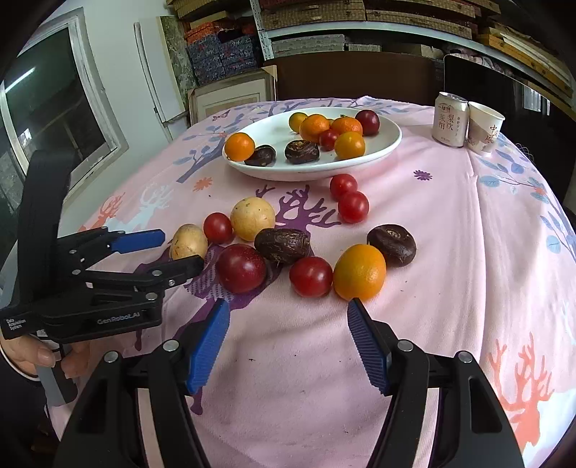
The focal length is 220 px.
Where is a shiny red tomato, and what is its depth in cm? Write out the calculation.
Pixel: (310, 276)
Endpoints: (289, 277), (333, 277)
Apparent size = 333 - 289 = 44 px
Physical size: about 3.0 cm
Distance = focal length * physical size / apparent size = 220 * 3.0 / 44 = 15.0 cm
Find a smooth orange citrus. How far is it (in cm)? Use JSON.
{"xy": [359, 272], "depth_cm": 13.6}
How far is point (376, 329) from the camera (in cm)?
8.6
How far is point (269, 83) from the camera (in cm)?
94.8
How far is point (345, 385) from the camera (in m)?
0.115
